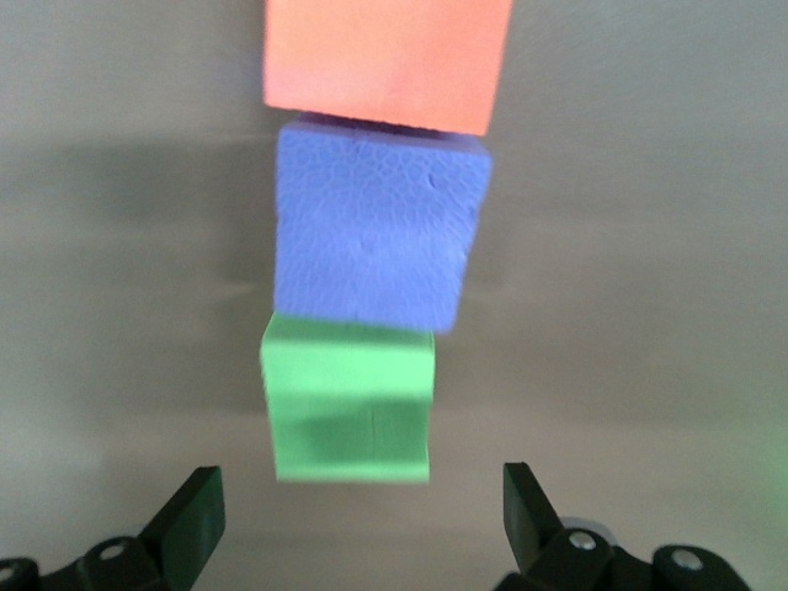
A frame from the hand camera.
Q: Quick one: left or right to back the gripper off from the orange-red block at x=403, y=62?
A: left
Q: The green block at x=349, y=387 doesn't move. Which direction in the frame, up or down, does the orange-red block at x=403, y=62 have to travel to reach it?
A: down
